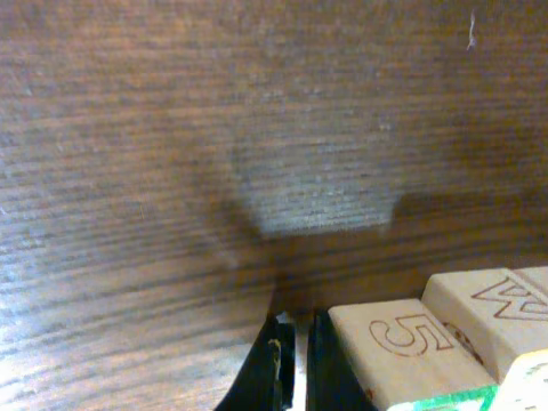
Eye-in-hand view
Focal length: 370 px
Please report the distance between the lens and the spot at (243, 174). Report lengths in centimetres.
Roughly 7.7 cm.
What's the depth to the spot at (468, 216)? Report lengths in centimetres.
The depth is 9.9 cm.
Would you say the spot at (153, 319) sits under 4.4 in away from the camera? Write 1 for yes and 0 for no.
1
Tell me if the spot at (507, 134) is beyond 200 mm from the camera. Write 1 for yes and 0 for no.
0
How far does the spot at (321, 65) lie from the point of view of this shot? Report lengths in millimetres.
Somewhere near 72 mm.
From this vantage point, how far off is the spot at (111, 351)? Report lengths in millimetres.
Looks like 86 mm.
